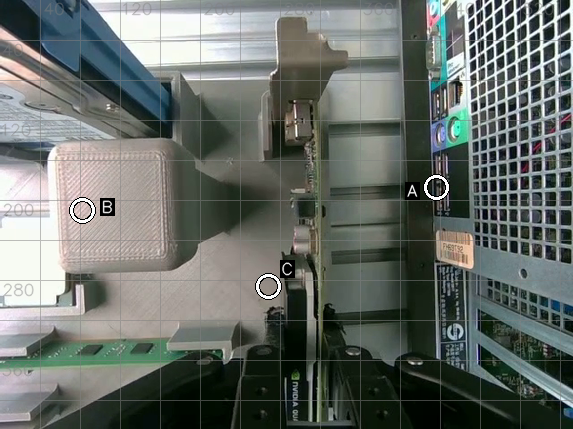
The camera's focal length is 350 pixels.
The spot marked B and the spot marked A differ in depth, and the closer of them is the spot marked B.
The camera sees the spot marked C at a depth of 8.6 in.
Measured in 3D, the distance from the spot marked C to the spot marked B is 6.1 in.
